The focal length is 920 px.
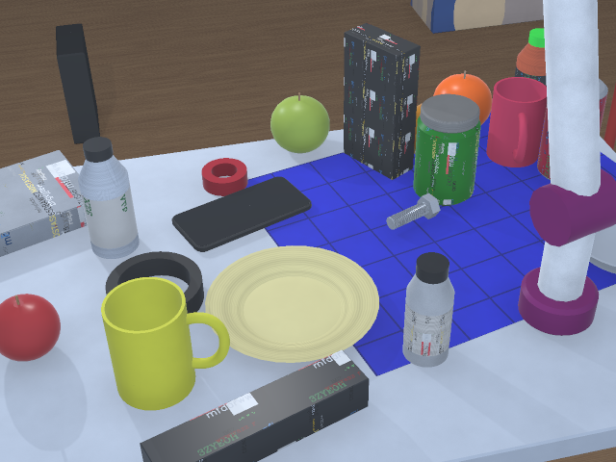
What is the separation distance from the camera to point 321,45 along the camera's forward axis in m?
3.08

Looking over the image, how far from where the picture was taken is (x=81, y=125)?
2.58 m

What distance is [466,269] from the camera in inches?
39.39

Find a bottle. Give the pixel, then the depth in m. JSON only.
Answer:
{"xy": [107, 201], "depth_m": 0.979}

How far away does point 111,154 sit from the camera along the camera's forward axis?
0.97 metres

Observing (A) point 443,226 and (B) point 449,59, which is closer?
(A) point 443,226

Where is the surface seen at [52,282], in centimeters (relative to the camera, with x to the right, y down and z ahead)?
(-27.7, 5.6, 99.6)

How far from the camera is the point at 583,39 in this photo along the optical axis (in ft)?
2.55

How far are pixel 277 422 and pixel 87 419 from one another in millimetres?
185

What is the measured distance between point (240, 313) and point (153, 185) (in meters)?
0.27

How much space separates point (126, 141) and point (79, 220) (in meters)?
1.59

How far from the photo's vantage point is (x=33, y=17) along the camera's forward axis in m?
3.29

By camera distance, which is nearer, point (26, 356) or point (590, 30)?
point (590, 30)

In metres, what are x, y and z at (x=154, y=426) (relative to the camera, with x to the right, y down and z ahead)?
(-0.139, 0.178, 0.834)

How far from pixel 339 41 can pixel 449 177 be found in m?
2.12

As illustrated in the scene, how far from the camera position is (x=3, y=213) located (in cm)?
104.9

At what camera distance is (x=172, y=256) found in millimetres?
990

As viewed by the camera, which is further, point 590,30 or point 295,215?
point 295,215

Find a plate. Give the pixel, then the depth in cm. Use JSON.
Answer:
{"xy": [294, 303], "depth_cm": 95.5}
